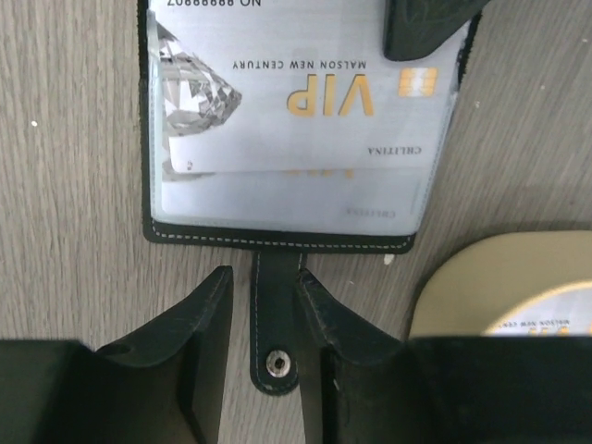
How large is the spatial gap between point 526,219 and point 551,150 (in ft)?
0.095

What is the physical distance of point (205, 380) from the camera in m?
0.083

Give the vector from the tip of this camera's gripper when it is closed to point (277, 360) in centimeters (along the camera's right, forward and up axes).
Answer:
(0.6, 0.5, -3.4)

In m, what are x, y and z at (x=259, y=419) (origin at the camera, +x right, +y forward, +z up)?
(-0.019, 0.198, -0.099)

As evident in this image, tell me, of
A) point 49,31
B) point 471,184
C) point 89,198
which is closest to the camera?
point 49,31

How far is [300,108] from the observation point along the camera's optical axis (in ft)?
0.399

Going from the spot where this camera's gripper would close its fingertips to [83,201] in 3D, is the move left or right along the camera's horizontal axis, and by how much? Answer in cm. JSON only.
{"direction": "left", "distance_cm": 6.1}

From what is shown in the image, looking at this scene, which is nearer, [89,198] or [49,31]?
[49,31]

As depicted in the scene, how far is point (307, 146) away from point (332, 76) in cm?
2.2

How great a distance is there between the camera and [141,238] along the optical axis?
0.145m

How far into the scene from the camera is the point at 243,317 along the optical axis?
0.167m

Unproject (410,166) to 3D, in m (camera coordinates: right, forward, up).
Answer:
(0.037, 0.135, 0.018)

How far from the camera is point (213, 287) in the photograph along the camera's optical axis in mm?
117

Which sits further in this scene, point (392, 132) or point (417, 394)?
point (392, 132)

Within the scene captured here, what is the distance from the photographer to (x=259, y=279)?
0.506 feet

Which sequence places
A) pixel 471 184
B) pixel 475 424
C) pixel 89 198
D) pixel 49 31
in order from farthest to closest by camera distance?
pixel 471 184, pixel 89 198, pixel 49 31, pixel 475 424

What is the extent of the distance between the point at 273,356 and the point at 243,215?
0.059m

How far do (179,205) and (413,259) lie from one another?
9.7cm

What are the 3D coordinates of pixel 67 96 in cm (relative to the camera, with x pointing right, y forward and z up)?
(-7.2, 12.1, 3.9)

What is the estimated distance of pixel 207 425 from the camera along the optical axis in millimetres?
86

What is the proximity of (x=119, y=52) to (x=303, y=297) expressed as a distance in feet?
0.300

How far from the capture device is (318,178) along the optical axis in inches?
5.17

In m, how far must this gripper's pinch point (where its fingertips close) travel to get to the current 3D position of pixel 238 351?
0.049

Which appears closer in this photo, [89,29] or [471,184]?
[89,29]

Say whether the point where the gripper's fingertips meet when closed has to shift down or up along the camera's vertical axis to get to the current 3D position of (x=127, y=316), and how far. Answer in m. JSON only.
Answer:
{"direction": "down", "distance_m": 0.019}

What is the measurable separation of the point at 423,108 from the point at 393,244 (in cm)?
4.9

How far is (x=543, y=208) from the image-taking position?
16.8 centimetres
